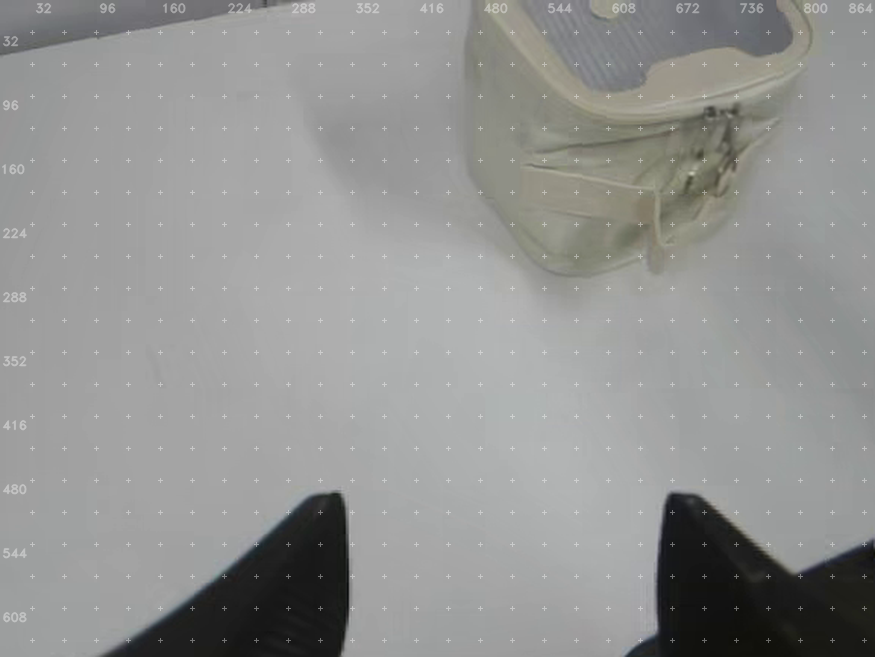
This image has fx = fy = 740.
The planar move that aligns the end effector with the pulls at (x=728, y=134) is 13.0 centimeters to the right and 3.3 centimeters up.
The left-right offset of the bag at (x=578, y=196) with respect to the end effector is 4.9 centimeters to the right.
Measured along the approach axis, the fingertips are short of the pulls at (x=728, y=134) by 33.2 centimeters.
